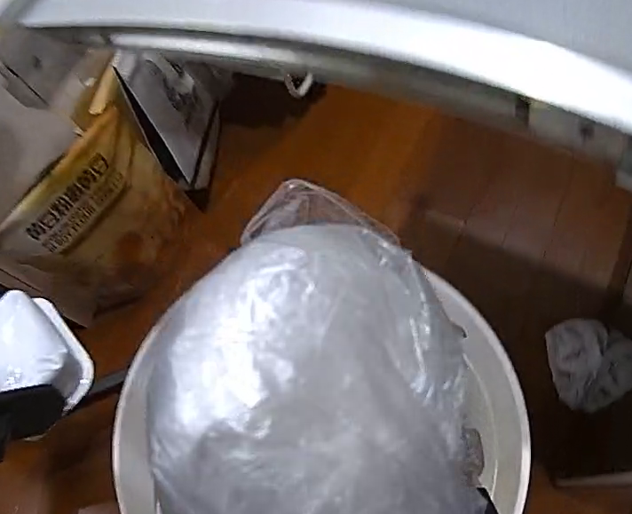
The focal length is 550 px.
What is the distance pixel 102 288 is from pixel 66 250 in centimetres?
15.2

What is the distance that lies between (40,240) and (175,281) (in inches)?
11.23

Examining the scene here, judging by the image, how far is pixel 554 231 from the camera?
0.86 meters

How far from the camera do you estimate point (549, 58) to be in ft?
0.40

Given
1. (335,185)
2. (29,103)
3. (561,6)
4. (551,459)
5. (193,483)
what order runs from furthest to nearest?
(335,185) > (551,459) > (29,103) > (561,6) > (193,483)

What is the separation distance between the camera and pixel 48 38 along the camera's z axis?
214 millimetres

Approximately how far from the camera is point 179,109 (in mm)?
887

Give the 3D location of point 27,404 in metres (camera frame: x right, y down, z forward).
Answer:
(-0.083, 0.038, 0.137)

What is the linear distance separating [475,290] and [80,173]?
2.040 ft

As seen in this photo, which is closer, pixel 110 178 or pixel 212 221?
pixel 110 178

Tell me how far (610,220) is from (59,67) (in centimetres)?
86.9

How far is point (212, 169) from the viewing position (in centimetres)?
105.5

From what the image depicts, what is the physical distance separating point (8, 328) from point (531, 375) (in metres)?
0.76

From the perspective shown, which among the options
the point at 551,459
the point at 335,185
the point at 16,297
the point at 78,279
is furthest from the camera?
the point at 335,185

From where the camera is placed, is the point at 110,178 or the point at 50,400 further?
the point at 110,178

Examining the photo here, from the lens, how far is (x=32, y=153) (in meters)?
0.73

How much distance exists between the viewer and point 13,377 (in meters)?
0.15

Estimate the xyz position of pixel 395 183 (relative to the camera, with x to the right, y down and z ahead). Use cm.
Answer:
(13.7, -13.2, 95.7)

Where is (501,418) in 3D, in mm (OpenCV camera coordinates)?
(116, 99, 318)

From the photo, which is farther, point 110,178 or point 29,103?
point 110,178

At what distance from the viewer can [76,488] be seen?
86.7 cm

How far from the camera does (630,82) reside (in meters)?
0.12

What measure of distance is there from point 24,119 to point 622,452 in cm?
100.5
